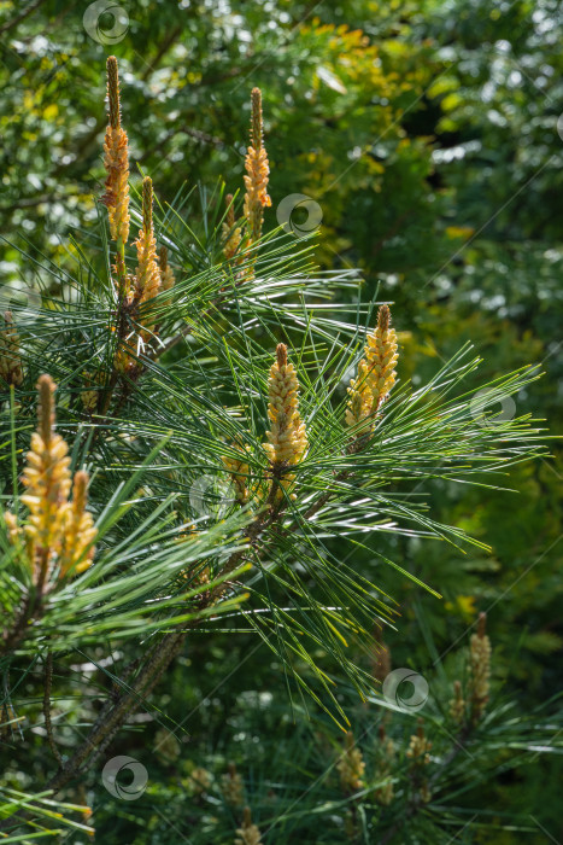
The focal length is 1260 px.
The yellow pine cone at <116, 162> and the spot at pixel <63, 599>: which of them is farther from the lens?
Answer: The yellow pine cone at <116, 162>.
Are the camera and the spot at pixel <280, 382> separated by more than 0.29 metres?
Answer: Yes.
